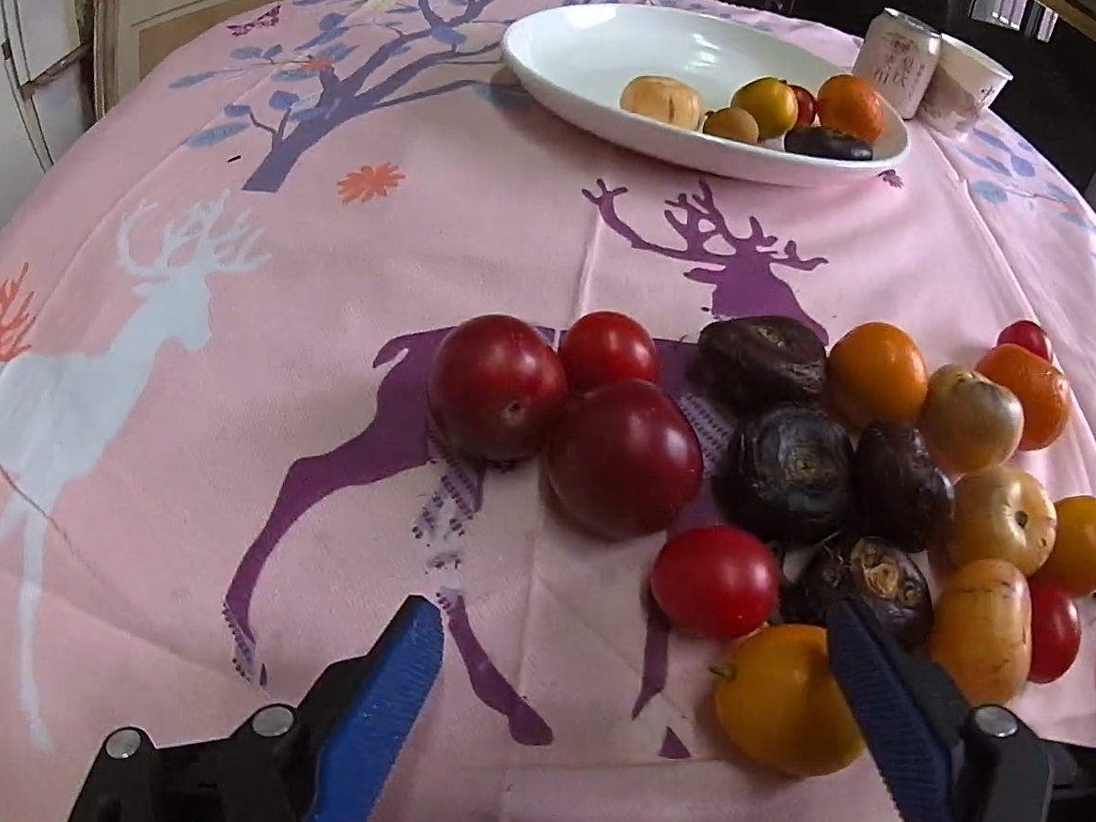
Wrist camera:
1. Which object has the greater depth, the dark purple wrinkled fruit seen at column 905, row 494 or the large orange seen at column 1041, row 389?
large orange
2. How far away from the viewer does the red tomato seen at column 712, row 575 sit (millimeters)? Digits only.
134
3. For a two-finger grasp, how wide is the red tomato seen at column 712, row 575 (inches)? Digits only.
1.2
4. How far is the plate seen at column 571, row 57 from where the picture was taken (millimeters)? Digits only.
312
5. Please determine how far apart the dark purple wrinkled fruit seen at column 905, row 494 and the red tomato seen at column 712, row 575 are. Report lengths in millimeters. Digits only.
60
